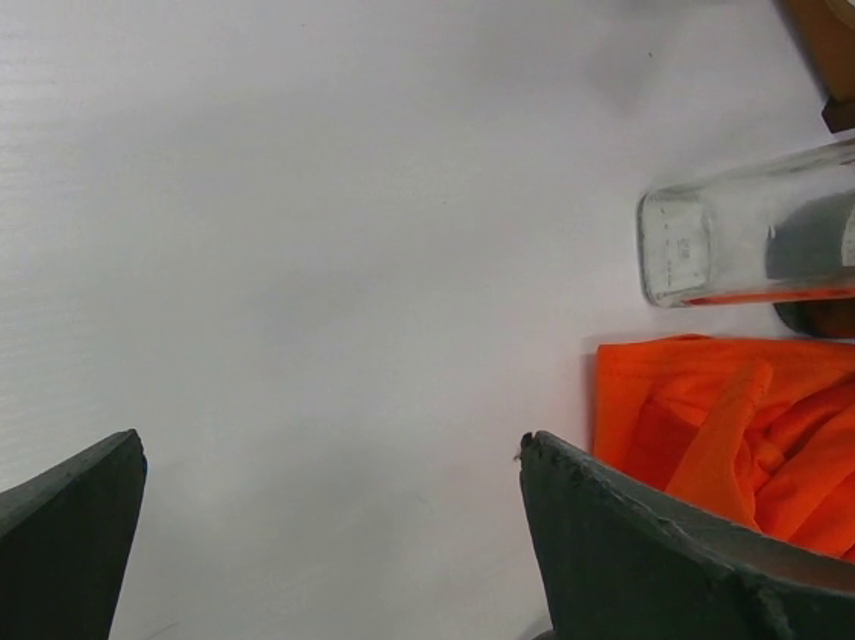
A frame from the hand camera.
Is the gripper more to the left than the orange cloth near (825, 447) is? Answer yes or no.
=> Yes.
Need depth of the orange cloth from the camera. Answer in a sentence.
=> The camera is separated from the orange cloth by 0.292 m.
